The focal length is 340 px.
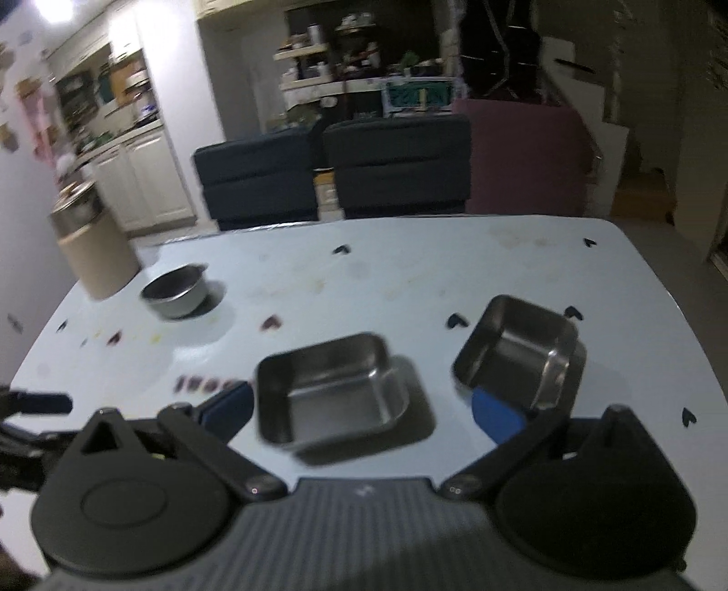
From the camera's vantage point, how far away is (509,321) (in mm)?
357

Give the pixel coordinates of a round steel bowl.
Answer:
(175, 289)

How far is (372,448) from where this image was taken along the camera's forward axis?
0.297 meters

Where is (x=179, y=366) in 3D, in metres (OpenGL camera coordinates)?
(-0.250, -0.074, -0.394)

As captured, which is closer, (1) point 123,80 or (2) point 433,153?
(2) point 433,153

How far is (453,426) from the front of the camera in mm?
302

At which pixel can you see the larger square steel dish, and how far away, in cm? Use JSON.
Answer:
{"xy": [332, 393], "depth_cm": 34.5}

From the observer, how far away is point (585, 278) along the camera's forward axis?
423 mm

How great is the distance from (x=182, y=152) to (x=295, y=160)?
5.532ft

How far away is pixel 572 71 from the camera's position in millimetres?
1332

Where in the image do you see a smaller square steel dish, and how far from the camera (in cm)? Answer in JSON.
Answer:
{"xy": [521, 353], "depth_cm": 34.8}

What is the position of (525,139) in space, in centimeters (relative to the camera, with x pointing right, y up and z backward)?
(86.6, 93.7, -152.9)

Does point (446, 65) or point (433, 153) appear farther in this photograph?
point (446, 65)

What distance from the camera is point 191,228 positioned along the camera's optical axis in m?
2.356

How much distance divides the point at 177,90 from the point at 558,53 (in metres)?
2.372

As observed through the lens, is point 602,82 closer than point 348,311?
No

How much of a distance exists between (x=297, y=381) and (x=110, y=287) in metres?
0.488

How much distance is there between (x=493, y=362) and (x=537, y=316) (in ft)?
0.231

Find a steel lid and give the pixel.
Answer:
(77, 207)

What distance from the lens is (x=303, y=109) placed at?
6.040 ft

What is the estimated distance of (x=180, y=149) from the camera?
191.6cm
